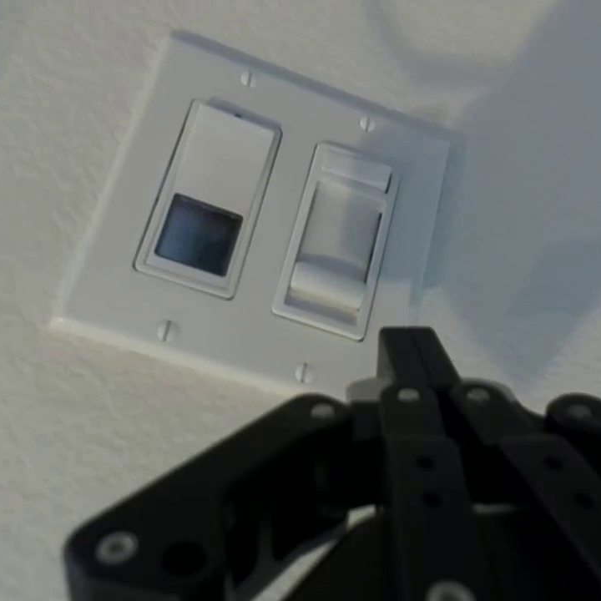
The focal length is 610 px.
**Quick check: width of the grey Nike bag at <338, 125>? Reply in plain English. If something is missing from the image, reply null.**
null

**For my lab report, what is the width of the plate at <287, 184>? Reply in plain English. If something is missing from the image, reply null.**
Roughly 11.4 cm.

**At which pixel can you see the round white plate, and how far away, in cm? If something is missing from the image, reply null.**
null

